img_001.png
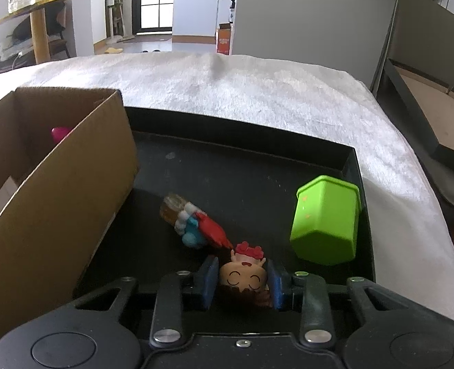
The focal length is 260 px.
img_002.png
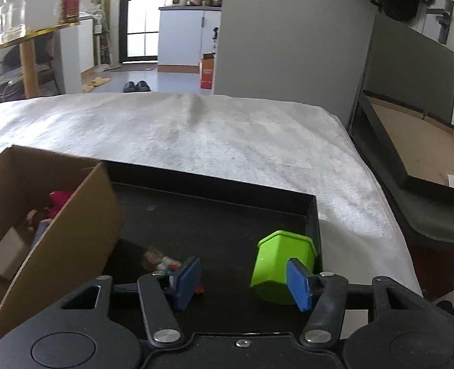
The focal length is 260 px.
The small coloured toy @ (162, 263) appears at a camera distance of 21.2 centimeters.
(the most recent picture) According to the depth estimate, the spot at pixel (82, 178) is 21.5 centimeters from the camera.
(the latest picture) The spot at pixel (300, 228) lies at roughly 29.4 centimeters from the camera.
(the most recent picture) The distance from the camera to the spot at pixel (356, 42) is 126.8 centimeters.
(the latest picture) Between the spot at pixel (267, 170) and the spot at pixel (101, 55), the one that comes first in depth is the spot at pixel (267, 170).
